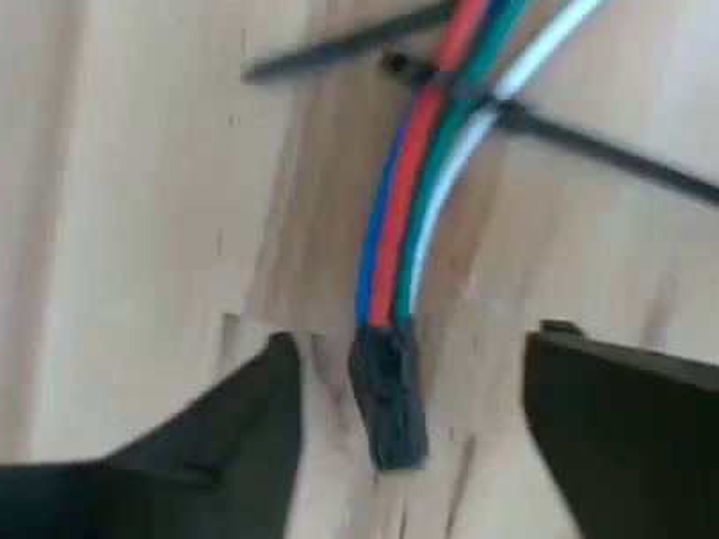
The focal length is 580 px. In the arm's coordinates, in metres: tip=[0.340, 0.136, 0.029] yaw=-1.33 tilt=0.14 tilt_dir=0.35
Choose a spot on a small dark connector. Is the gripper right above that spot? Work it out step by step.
Small dark connector: at (390, 395)
Where the gripper would land: (402, 303)
Gap right in the picture: about -0.003 m
Gap up in the picture: about -0.023 m
Picture right, in the arm's axes = (cos(yaw), sin(yaw)) = (cos(-1.33), sin(-1.33)) = (0.238, -0.971)
Picture up, in the arm's axes = (-sin(yaw), cos(yaw)) = (0.971, 0.238)
Move = gap right * picture right + gap up * picture up = -0.003 * (0.238, -0.971) + (-0.023) * (0.971, 0.238) = (-0.023, -0.003) m
Target = tip + move = (0.340, 0.136) + (-0.023, -0.003) = (0.317, 0.133) m
Length of the move = sqrt((-0.023)^2 + (-0.003)^2) = 0.023 m
Lined up (within 0.02 m)? 0.023 >= 0.02, so no
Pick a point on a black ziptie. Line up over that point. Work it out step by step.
Black ziptie: at (508, 109)
Where the gripper would land: (402, 303)
Gap right in the picture: about 0.023 m
Gap up in the picture: about 0.045 m
Picture right, in the arm's axes = (cos(yaw), sin(yaw)) = (cos(-1.33), sin(-1.33)) = (0.238, -0.971)
Picture up, in the arm's axes = (-sin(yaw), cos(yaw)) = (0.971, 0.238)
Move = gap right * picture right + gap up * picture up = 0.023 * (0.238, -0.971) + 0.045 * (0.971, 0.238) = (0.049, -0.012) m
Target = tip + move = (0.340, 0.136) + (0.049, -0.012) = (0.389, 0.124) m
Length of the move = sqrt(0.049^2 + (-0.012)^2) = 0.050 m
Lined up to begin with (within 0.02 m)? 0.050 >= 0.02, so no
